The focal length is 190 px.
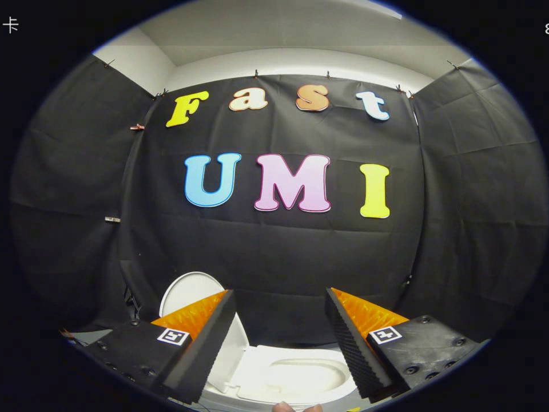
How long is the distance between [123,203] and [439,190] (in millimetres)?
1819

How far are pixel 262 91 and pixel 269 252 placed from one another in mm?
1099

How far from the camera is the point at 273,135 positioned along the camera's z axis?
3.027 feet

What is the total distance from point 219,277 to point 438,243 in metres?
1.11

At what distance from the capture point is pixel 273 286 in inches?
31.17

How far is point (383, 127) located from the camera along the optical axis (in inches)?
33.00

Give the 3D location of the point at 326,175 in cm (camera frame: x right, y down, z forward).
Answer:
(24.3, -16.5, 85.3)

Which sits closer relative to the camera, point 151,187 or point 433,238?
point 433,238

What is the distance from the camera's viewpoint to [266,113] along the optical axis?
0.95 meters

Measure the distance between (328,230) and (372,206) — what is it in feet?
0.83

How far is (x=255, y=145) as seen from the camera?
92.2 cm

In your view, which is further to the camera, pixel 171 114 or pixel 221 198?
pixel 171 114

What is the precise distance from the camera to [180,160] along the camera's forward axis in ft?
3.13

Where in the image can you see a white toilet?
[289, 375]

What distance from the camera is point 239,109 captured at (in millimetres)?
982

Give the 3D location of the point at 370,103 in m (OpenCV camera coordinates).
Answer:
(0.568, -0.720, 0.862)

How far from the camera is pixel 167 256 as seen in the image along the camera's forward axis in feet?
2.86

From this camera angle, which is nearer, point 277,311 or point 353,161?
point 277,311
